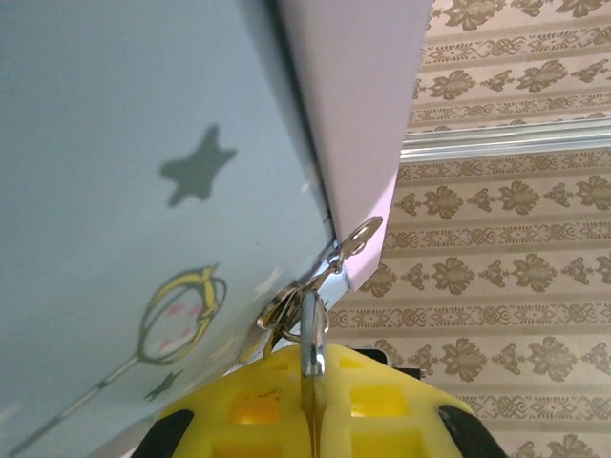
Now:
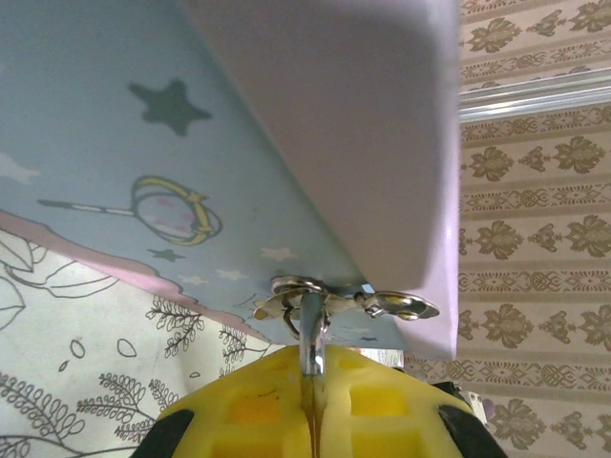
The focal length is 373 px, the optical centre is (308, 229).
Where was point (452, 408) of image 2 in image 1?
on the gripper
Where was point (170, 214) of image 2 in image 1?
moved
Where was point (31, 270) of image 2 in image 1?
out of view
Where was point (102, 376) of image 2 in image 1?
out of view
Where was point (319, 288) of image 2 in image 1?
moved
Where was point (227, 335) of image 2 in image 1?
out of view
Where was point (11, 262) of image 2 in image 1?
out of view
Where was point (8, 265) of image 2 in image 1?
out of view
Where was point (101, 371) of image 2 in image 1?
out of view
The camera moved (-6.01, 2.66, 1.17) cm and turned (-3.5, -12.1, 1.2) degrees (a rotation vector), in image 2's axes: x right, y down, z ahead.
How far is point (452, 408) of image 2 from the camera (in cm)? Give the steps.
In image 1: it moves with the camera, so can't triangulate
Depth by eye: about 6.2 cm
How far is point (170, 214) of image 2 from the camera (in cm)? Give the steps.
In image 1: it moved, so can't triangulate
Depth by eye: about 6.1 cm
